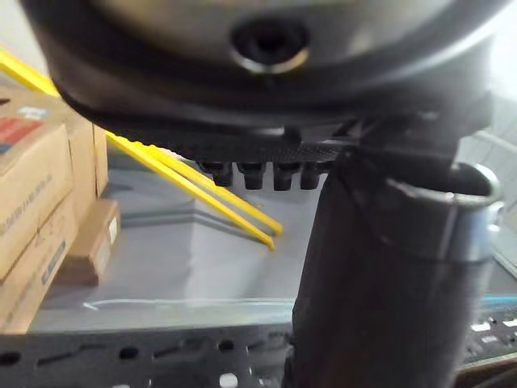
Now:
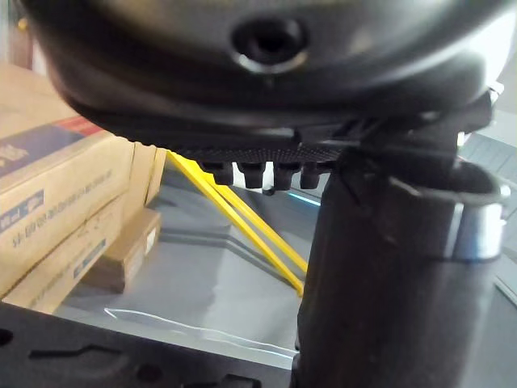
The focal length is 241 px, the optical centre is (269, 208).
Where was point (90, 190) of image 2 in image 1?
[34, 198]
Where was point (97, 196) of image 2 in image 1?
[42, 202]
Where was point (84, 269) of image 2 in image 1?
[51, 274]
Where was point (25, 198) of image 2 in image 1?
out of view
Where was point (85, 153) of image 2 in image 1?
[17, 163]
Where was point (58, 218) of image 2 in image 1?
[10, 234]
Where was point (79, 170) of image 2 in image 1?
[16, 183]
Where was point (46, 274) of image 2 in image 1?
[16, 288]
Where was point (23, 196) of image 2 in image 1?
out of view
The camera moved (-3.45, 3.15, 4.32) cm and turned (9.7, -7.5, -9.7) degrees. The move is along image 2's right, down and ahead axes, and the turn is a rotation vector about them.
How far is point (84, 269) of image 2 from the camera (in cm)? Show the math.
In image 1: (51, 274)
Lens distortion: small
Without the rotation = (51, 274) rotated by (-9.7, 7.5, 9.7) degrees = (84, 277)
Parallax in y = 277 - 269 = 8 px, too small to triangulate
Estimated depth: about 60.4 cm
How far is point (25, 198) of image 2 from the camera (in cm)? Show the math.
In image 1: out of view, so can't triangulate
Estimated depth: about 35.7 cm
